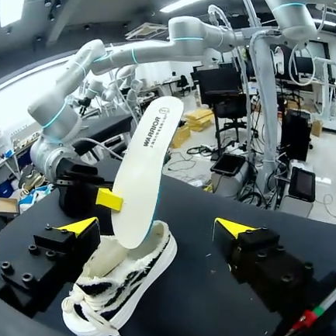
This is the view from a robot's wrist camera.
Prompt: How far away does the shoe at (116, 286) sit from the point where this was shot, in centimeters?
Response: Its depth is about 14.8 cm.

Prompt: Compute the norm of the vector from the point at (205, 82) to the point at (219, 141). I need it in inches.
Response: Roughly 26.3 in.

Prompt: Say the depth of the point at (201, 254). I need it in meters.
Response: The camera is 0.257 m from the point at (201, 254).

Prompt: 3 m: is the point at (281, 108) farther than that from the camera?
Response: no

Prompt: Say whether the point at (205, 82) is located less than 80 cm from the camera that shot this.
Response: no

